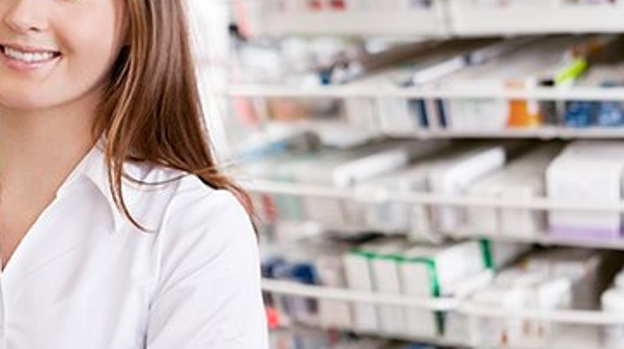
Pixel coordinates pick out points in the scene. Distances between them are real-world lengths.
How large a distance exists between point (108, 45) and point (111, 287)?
274mm

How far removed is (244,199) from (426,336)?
4.23ft

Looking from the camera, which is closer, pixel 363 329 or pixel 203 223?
pixel 203 223

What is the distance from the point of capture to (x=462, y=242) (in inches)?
133

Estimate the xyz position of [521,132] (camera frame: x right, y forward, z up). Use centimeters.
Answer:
(39, 318, 8)

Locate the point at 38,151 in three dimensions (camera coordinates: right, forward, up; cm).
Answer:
(-32, 198, 3)

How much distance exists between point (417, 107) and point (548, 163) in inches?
12.1

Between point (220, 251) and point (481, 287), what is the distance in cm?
141

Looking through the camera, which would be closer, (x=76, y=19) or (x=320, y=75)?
(x=76, y=19)

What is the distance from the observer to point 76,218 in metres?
1.95

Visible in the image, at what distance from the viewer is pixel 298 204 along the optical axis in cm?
343

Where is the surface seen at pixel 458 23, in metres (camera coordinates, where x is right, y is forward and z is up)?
(0.28, 3.23, 0.29)

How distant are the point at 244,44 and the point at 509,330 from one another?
7.56 ft

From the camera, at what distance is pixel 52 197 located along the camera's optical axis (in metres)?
1.98

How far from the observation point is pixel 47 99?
1.88 metres

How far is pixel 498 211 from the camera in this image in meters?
3.20

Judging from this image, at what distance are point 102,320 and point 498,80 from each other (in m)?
1.45

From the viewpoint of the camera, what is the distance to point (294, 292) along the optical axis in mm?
3388

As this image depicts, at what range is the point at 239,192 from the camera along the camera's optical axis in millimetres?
2032

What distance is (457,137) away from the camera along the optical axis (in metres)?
3.79
